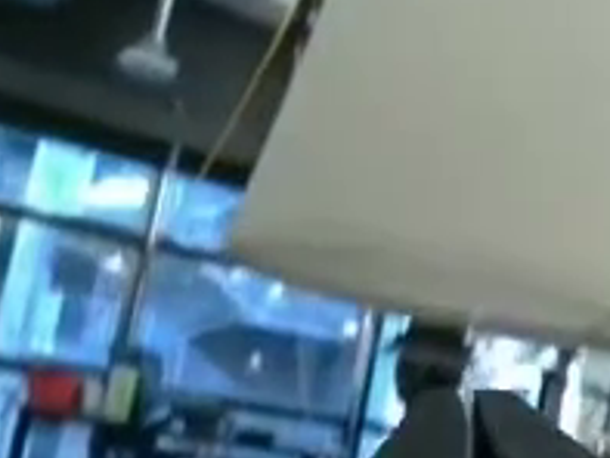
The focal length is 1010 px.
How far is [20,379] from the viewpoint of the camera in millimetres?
4354

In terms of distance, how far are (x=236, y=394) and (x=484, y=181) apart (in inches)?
173.50

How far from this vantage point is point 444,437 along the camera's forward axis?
8.9 cm

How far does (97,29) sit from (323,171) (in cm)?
457.5

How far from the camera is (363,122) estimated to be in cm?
49.7

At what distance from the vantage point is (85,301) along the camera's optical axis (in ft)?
15.292

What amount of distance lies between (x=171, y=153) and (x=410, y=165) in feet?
14.727

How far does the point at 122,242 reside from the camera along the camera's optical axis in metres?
4.770

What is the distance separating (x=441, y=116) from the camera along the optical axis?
1.592 feet

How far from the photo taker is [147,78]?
4.922 metres

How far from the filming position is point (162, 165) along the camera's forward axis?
4.876m

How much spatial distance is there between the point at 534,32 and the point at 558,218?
97 mm

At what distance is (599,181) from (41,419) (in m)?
4.148

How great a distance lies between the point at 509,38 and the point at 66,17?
180.67 inches

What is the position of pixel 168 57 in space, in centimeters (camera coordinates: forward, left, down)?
(493.2, 63.7, -81.5)

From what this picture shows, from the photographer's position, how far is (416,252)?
476 mm

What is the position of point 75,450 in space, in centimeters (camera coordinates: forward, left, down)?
(437.7, 97.1, 95.0)

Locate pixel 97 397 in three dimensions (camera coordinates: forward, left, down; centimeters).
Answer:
(445.8, 89.3, 73.8)
